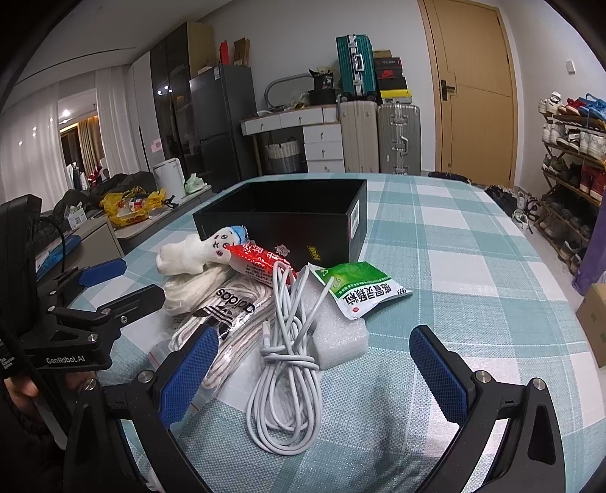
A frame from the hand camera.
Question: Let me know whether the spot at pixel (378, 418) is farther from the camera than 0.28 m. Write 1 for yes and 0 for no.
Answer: 0

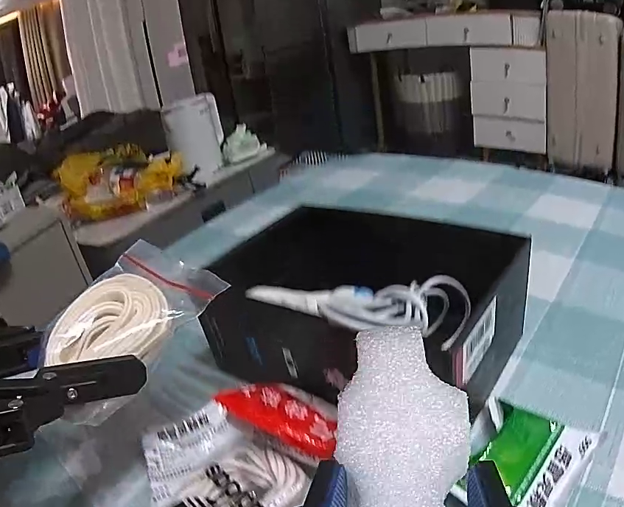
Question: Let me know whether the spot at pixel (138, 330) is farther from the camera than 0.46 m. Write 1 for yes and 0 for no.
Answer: 0

